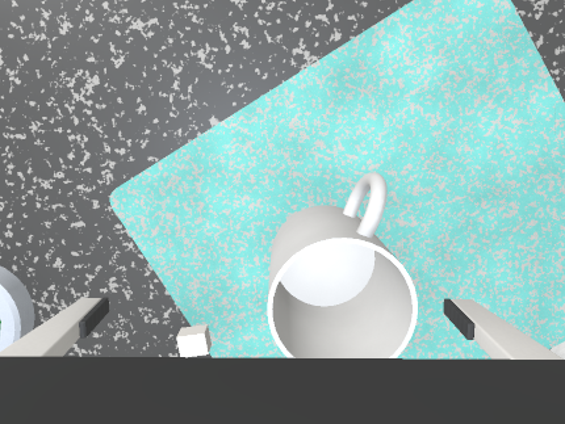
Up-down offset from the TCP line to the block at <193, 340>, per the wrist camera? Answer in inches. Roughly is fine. down: 4 in
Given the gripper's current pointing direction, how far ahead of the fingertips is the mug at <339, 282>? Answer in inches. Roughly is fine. 7 in
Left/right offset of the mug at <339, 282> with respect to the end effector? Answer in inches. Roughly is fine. right: 2 in
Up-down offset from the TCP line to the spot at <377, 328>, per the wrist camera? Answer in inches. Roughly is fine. down: 3 in
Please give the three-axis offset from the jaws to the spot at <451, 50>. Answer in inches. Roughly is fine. right: 5 in; up: 4 in; forward: 7 in
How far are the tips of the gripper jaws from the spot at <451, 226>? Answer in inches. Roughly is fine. 9 in
